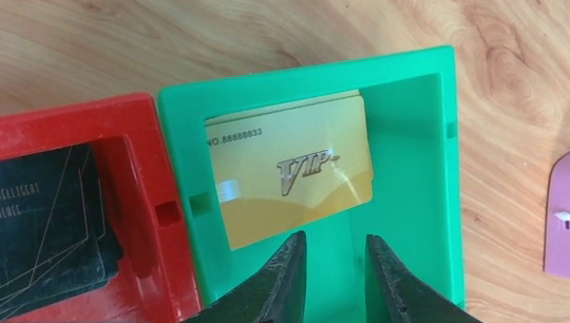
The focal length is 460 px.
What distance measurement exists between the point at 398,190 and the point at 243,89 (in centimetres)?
10.9

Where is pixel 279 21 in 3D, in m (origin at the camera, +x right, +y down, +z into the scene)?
(-0.002, -0.069, 0.233)

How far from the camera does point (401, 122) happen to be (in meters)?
0.207

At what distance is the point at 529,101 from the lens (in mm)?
339

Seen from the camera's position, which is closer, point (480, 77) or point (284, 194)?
point (284, 194)

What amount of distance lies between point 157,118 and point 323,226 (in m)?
0.145

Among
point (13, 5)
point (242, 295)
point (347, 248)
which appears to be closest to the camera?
point (242, 295)

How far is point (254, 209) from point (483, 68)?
8.04 inches

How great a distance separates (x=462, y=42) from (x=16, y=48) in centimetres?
24.7

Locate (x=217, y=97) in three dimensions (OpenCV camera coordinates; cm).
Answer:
(-1.9, -1.9, 13.9)

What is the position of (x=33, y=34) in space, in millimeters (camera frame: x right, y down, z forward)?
(-94, -48, 187)

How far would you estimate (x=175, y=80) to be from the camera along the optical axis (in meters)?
0.214

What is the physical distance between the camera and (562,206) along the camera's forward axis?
1.186 ft

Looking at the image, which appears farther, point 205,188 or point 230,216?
point 230,216

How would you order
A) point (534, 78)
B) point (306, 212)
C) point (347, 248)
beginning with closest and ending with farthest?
point (306, 212) → point (347, 248) → point (534, 78)

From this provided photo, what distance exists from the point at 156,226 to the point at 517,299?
353 millimetres

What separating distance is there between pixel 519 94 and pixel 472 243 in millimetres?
119

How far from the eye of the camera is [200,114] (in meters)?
0.137

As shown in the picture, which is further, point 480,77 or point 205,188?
point 480,77

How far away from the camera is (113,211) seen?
18.0 cm

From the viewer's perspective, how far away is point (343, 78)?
0.161 m

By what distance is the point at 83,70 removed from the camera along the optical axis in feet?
0.645

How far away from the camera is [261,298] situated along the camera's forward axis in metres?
0.091
